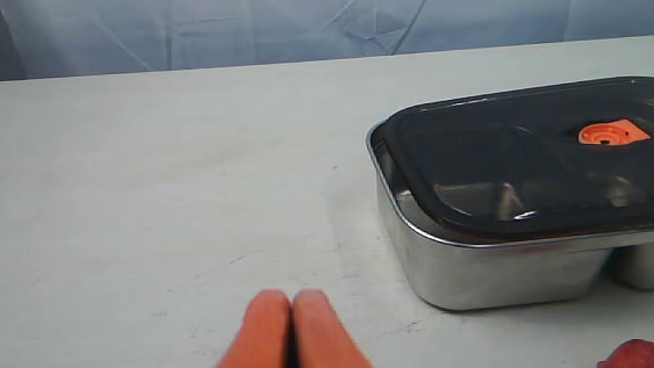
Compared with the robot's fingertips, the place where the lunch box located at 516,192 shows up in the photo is higher.
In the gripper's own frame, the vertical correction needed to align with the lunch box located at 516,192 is 43 millimetres down.
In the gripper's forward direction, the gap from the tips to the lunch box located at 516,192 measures 192 millimetres.
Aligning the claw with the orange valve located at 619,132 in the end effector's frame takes 198 millimetres to the right and 21 millimetres down.
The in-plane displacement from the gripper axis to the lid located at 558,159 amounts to 157 millimetres to the right and 32 millimetres down.
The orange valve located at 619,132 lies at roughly 344 millimetres from the camera.
